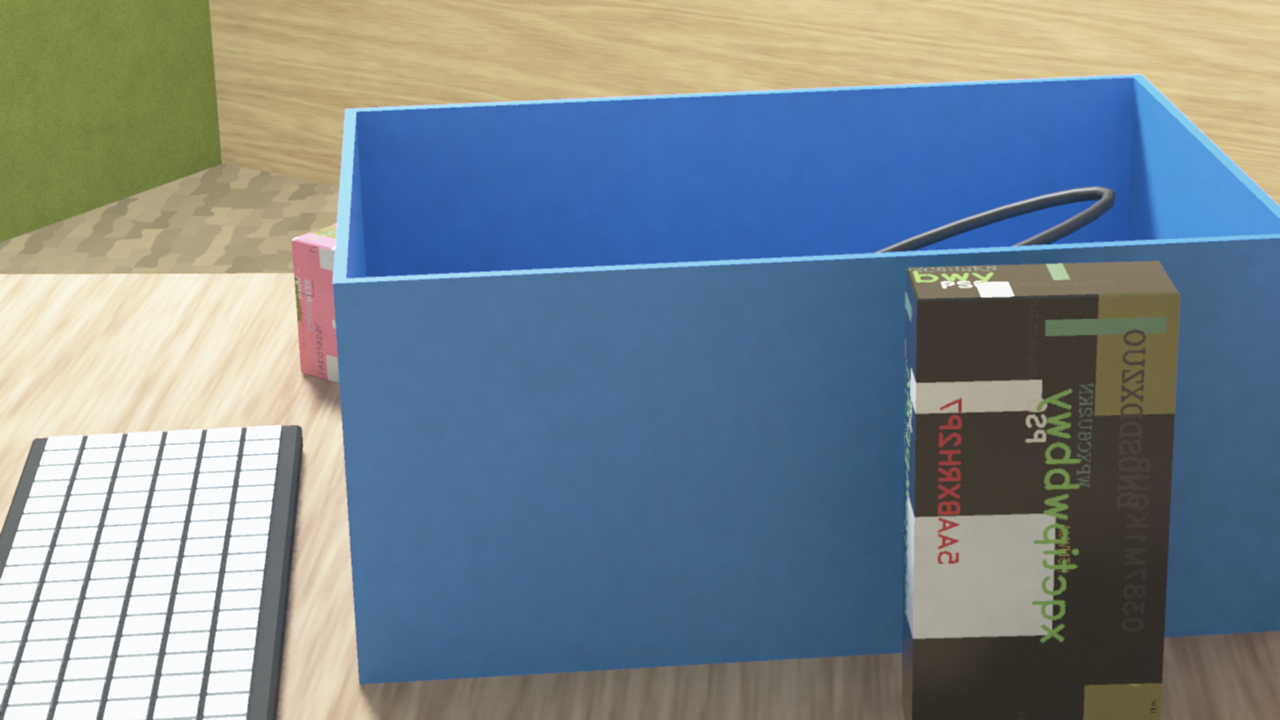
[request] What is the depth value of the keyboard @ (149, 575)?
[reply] About 116.0 cm
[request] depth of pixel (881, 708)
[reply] About 106.6 cm
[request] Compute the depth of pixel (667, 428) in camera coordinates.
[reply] About 106.9 cm
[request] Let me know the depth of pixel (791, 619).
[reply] About 110.2 cm
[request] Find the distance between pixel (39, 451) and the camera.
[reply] About 130.4 cm
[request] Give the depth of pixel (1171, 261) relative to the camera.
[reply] About 106.3 cm
